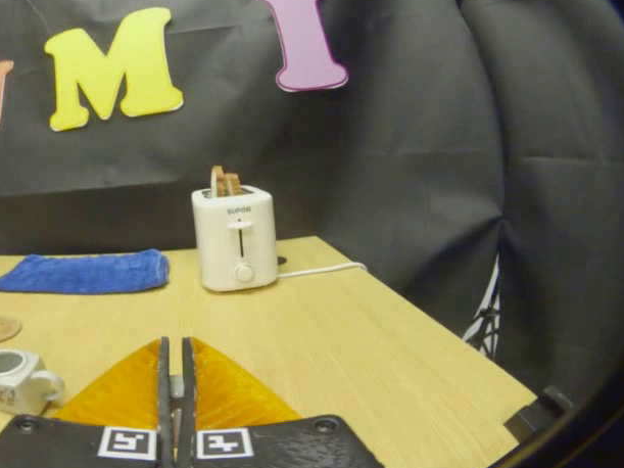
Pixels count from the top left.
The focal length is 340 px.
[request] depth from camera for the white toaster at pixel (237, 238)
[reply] 0.48m, roughly.
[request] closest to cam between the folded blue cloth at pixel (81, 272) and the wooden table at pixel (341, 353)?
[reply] Pretty sure it's the wooden table.
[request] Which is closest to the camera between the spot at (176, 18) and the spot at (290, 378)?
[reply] Closer: the spot at (290, 378)
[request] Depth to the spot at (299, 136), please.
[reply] I'd say 0.67m.
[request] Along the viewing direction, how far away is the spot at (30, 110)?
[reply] Maybe 0.54m.
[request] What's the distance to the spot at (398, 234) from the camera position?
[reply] Maybe 0.74m.
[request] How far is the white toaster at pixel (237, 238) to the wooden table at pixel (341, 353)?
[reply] Somewhere around 0.25m.
